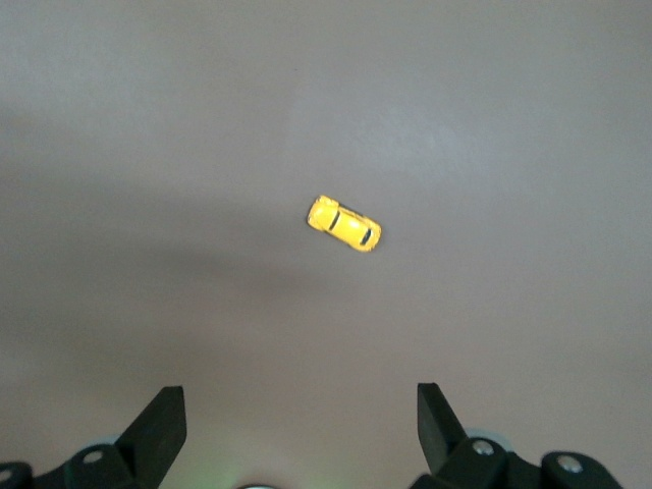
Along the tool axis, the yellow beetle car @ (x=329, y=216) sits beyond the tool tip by 386 mm.
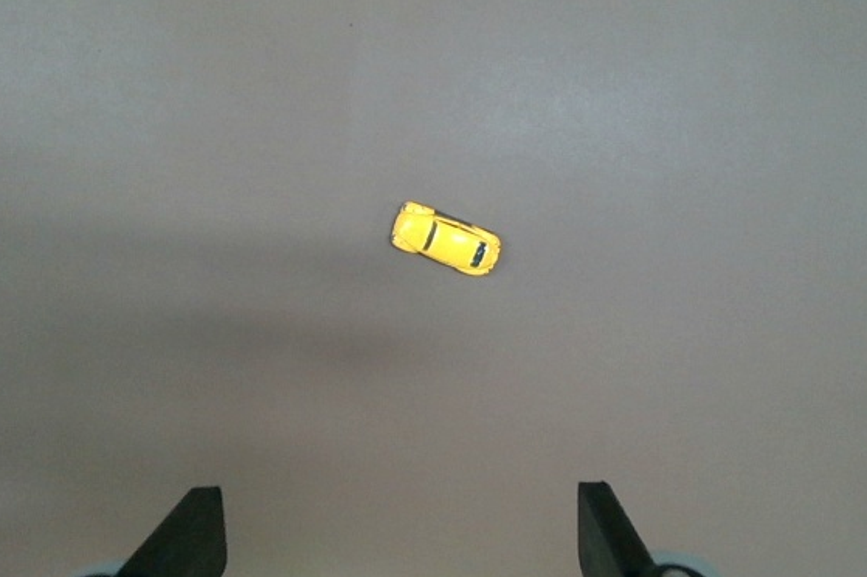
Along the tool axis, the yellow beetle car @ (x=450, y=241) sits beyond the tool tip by 411 mm.
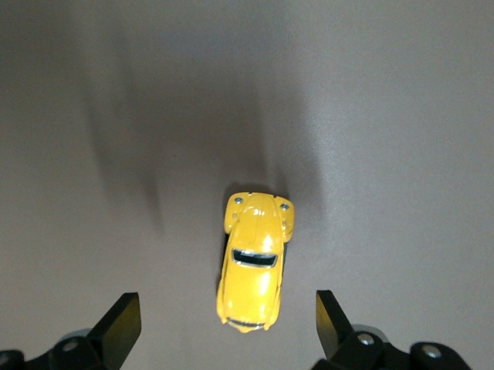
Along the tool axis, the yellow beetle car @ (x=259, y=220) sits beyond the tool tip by 24 mm.
